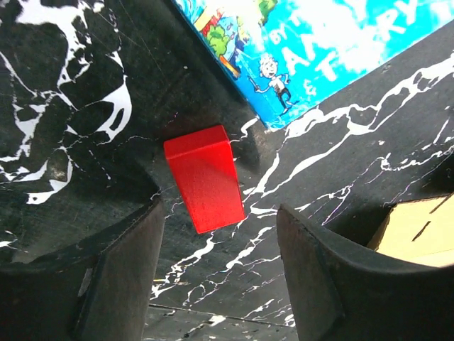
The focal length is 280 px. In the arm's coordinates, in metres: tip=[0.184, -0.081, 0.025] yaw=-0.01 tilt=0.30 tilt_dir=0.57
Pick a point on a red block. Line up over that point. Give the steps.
Red block: pixel (206, 178)
Where the gripper would land: (218, 207)
Gap right in the image ≈ -0.006 m
Gap up in the image ≈ 0.024 m
Image right, in the arm's axes = (cos(yaw), sin(yaw)) = (cos(-0.01), sin(-0.01)) = (1.000, -0.010)
Image up, in the arm's axes = (-sin(yaw), cos(yaw)) = (0.010, 1.000)
Move = gap right × image right + gap up × image up = -0.006 × (1.000, -0.010) + 0.024 × (0.010, 1.000) = (-0.006, 0.024) m
New position = tip + move = (0.184, -0.081) + (-0.006, 0.024) = (0.178, -0.057) m
Distance to move = √((-0.006)² + 0.024²) = 0.025 m
Already lined up (within 0.02 m)? 0.025 ≥ 0.02, so no
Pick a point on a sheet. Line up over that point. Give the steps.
Sheet: pixel (418, 227)
Where the gripper would land: (218, 207)
Gap right in the image ≈ 0.185 m
Gap up in the image ≈ -0.085 m
Image right, in the arm's axes = (cos(yaw), sin(yaw)) = (cos(-0.01), sin(-0.01)) = (1.000, -0.010)
Image up, in the arm's axes = (-sin(yaw), cos(yaw)) = (0.010, 1.000)
Move = gap right × image right + gap up × image up = 0.185 × (1.000, -0.010) + (-0.085) × (0.010, 1.000) = (0.184, -0.087) m
New position = tip + move = (0.184, -0.081) + (0.184, -0.087) = (0.368, -0.168) m
Distance to move = √(0.184² + (-0.087)²) = 0.204 m
Already lined up (within 0.02 m)? 0.204 ≥ 0.02, so no
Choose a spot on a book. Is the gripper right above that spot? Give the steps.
Book: pixel (319, 42)
Where the gripper would land: (218, 207)
Gap right in the image ≈ 0.030 m
Gap up in the image ≈ 0.085 m
Image right, in the arm's axes = (cos(yaw), sin(yaw)) = (cos(-0.01), sin(-0.01)) = (1.000, -0.010)
Image up, in the arm's axes = (-sin(yaw), cos(yaw)) = (0.010, 1.000)
Move = gap right × image right + gap up × image up = 0.030 × (1.000, -0.010) + 0.085 × (0.010, 1.000) = (0.031, 0.085) m
New position = tip + move = (0.184, -0.081) + (0.031, 0.085) = (0.215, 0.004) m
Distance to move = √(0.031² + 0.085²) = 0.090 m
Lined up (within 0.02 m)? 0.090 ≥ 0.02, so no
